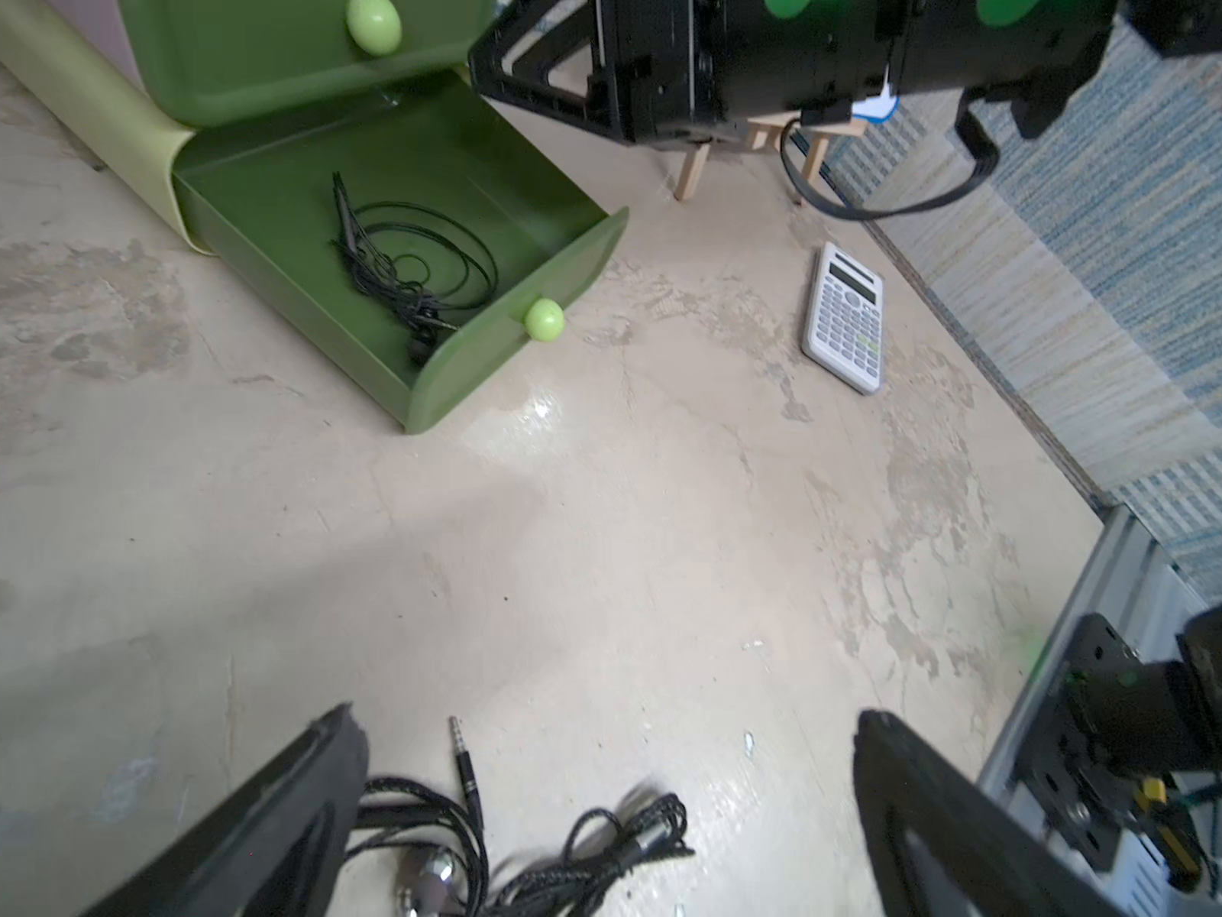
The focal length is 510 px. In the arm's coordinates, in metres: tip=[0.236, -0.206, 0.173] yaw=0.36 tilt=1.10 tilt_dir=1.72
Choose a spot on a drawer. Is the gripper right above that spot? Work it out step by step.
Drawer: pixel (487, 186)
Going straight down, the gripper lands at: (473, 778)
Gap right in the image ≈ -0.043 m, after correcting for the viewing angle (in raw pixels, the point is right of the landing spot)
Gap up in the image ≈ 0.352 m
Image right, in the arm's axes = (cos(yaw), sin(yaw)) = (cos(0.36), sin(0.36)) = (0.936, 0.352)
Image up, in the arm's axes = (-sin(yaw), cos(yaw)) = (-0.352, 0.936)
Move = gap right * image right + gap up * image up = -0.043 * (0.936, 0.352) + 0.352 * (-0.352, 0.936) = (-0.164, 0.314) m
Target = tip + move = (0.236, -0.206) + (-0.164, 0.314) = (0.072, 0.108) m
Distance to move = sqrt((-0.164)^2 + 0.314^2) = 0.354 m
Lined up (within 0.02 m)? 0.354 >= 0.02, so no
